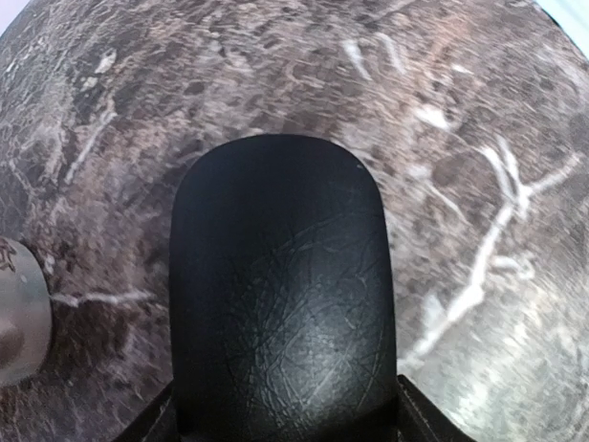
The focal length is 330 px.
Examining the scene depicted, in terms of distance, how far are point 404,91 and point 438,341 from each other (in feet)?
0.319

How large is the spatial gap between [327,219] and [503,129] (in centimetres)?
9.4

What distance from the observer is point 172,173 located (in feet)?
0.414

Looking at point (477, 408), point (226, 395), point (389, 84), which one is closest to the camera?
point (226, 395)

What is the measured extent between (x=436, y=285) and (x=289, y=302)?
0.204ft

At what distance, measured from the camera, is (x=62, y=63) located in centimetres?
14.9

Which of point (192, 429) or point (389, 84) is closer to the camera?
point (192, 429)

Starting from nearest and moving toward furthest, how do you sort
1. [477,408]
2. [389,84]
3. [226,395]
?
[226,395], [477,408], [389,84]

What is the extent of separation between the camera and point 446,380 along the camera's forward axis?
102 mm

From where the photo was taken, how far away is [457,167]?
11.5cm

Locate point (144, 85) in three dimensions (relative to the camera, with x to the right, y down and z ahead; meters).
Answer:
(-0.071, -0.065, 0.136)

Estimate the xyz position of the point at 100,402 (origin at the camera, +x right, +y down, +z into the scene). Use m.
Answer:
(-0.085, 0.081, 0.113)

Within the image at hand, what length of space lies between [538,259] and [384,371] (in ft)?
0.270

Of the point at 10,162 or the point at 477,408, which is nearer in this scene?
the point at 477,408

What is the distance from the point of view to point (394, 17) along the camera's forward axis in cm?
12.9

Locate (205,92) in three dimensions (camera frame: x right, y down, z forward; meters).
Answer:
(-0.038, -0.056, 0.131)

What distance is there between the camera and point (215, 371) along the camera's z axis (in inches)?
2.75

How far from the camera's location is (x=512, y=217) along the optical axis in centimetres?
10.9

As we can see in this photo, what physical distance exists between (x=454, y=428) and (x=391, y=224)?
0.072 m

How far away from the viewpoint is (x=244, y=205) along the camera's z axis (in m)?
0.082

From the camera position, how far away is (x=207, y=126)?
0.420 ft

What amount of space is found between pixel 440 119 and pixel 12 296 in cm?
19.0
